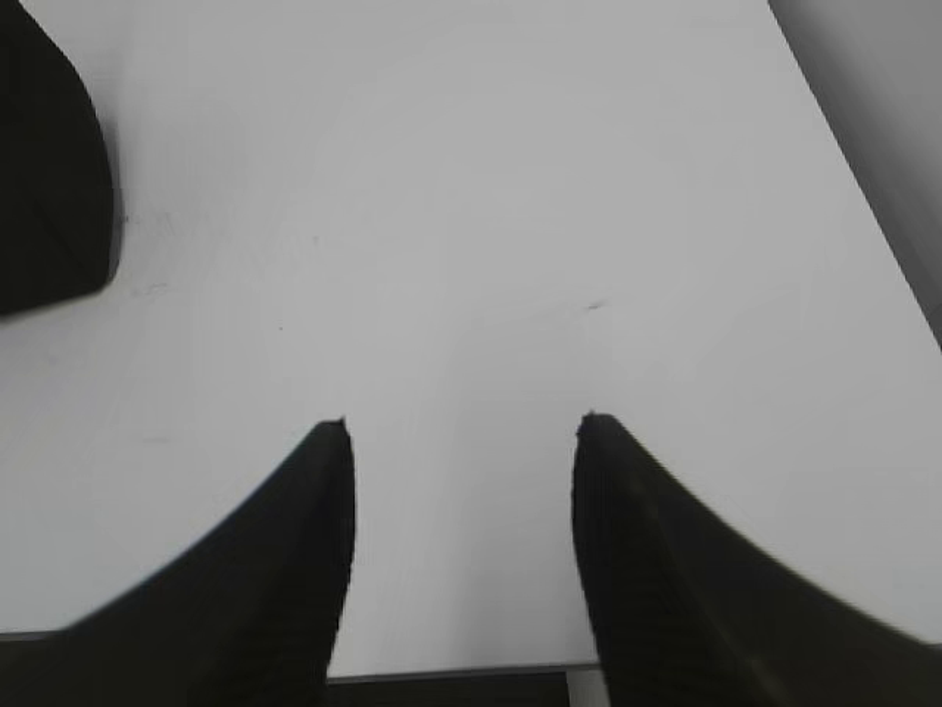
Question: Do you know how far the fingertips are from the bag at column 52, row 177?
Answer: About 13.3 in.

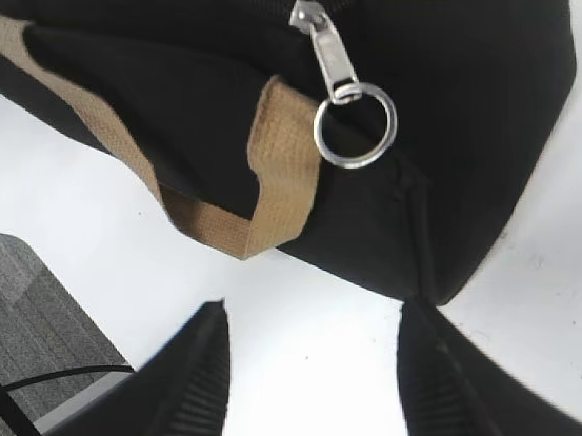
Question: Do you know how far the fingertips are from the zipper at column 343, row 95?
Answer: About 3.1 in.

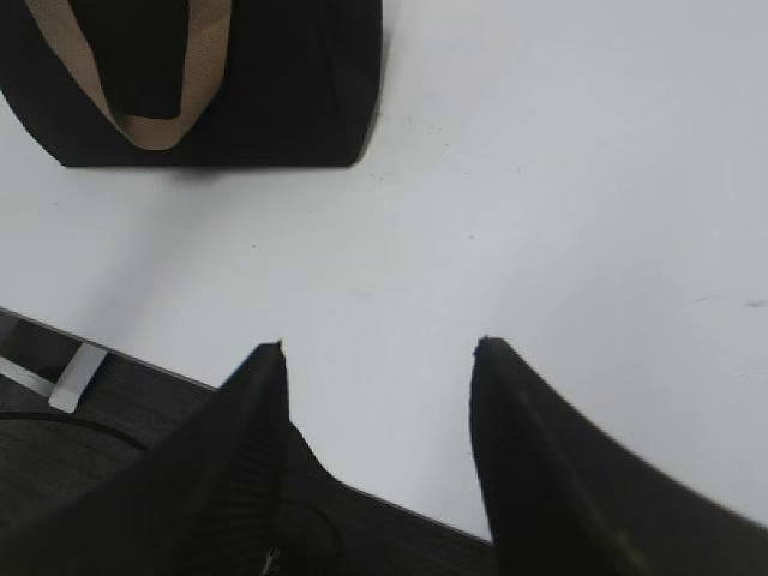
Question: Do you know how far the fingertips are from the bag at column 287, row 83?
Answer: About 11.6 in.

